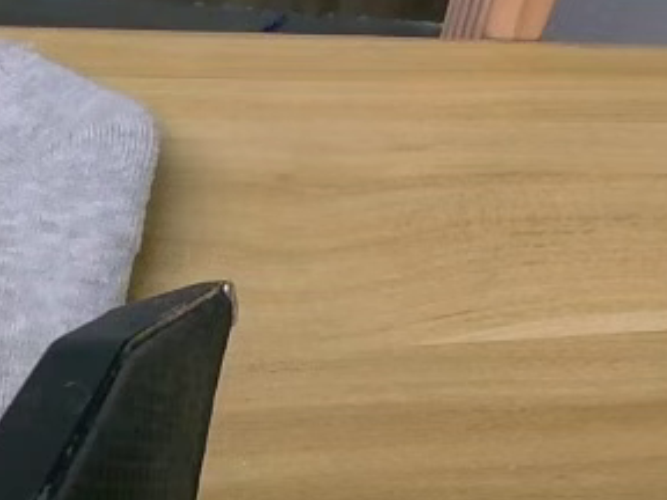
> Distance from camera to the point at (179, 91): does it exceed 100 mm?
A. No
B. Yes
B
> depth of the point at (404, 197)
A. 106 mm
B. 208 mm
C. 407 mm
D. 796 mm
B
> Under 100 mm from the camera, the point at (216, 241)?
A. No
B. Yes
A
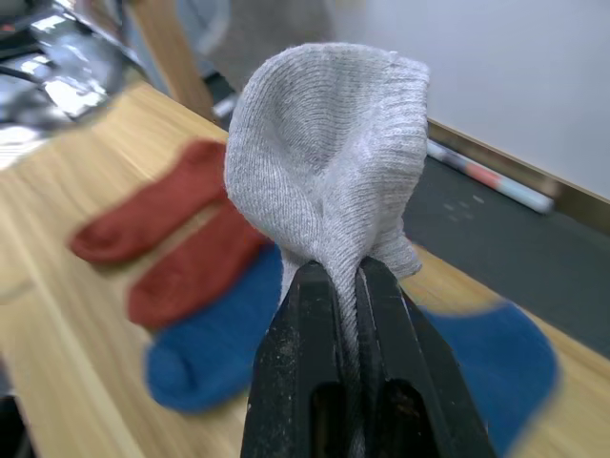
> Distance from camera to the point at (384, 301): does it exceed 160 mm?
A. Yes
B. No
B
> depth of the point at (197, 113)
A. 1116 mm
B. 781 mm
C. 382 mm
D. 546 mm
D
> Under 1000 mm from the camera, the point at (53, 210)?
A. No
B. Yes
B
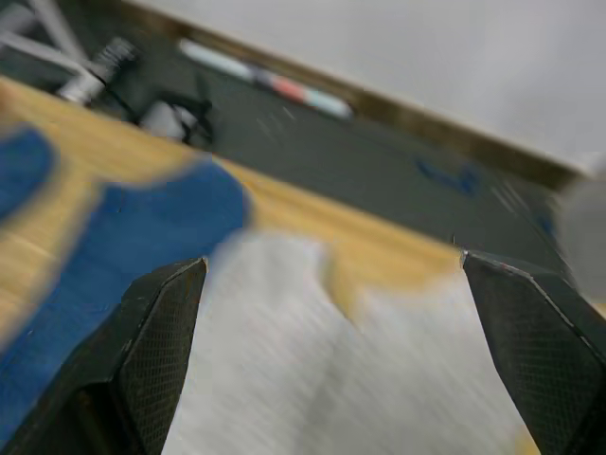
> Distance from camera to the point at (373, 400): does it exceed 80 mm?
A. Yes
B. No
A
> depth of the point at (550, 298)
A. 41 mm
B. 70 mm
B
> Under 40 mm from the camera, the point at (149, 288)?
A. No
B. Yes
A
